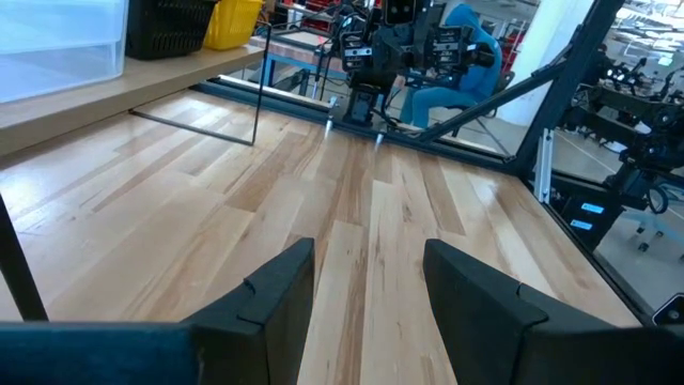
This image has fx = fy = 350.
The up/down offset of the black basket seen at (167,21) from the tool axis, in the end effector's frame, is 94 mm up.
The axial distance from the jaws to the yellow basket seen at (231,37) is 348 mm.
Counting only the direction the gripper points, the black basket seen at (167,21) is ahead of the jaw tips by 220 mm.
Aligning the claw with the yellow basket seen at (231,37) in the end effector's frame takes 145 mm to the left and 92 mm up.
